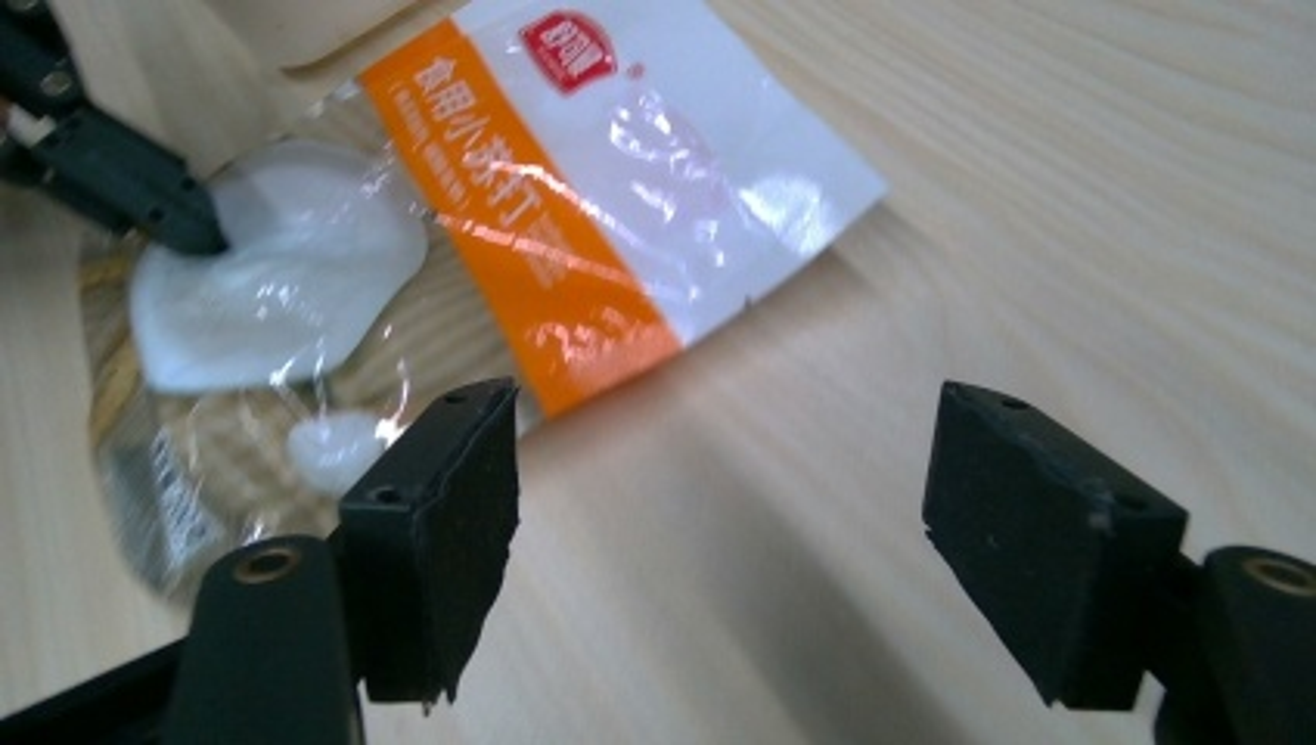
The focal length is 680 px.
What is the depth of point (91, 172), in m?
0.178
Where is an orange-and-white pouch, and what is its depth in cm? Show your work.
Location: (569, 181)
Edges: (97, 459), (761, 68)
Apparent size = √((761 − 97)² + (459 − 68)²) = 771 px
Actual size ≈ 20.2 cm
Depth = focal length × actual size ÷ apparent size = 680 × 20.2 ÷ 771 = 17.8 cm
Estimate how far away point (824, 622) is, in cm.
13.8
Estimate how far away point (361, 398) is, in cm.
16.6
